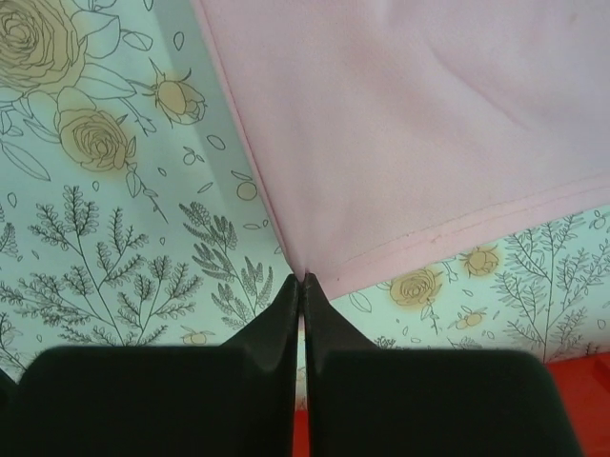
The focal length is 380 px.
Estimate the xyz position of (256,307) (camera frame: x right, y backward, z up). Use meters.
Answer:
(-0.027, -0.208, -0.041)

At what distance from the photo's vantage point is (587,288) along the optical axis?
0.737ft

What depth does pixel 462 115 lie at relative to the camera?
0.155 metres

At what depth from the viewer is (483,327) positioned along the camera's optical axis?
0.235 metres

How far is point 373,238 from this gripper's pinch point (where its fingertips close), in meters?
0.048

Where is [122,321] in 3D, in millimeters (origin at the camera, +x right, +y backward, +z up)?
(-100, -204, -49)

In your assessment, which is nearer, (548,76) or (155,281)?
(548,76)

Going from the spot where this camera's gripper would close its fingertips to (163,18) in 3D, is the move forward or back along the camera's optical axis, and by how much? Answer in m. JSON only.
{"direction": "back", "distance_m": 0.018}

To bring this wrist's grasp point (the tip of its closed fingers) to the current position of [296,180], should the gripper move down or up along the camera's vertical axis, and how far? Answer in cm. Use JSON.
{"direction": "up", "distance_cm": 4.2}

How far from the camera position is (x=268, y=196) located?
166 millimetres

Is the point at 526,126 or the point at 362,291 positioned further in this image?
the point at 362,291

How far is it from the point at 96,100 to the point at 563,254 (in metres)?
0.244

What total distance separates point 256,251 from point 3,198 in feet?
0.371

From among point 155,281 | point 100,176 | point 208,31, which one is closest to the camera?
point 208,31

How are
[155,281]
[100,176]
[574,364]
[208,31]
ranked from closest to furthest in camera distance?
[208,31] < [100,176] < [155,281] < [574,364]

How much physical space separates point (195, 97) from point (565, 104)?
0.153m

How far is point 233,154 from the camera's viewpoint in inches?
6.32

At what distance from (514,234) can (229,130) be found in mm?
155

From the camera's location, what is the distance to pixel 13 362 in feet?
0.699

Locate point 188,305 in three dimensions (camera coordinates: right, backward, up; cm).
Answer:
(-6.3, -20.2, -3.9)

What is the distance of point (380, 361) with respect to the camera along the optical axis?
0.033 m

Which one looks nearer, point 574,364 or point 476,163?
point 476,163

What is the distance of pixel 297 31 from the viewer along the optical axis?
13.3 cm

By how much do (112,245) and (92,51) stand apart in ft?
0.280

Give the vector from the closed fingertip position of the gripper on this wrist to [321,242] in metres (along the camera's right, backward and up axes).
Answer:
(0.009, -0.028, 0.015)

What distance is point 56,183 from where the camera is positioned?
0.523 ft

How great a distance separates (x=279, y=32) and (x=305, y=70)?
0.016m
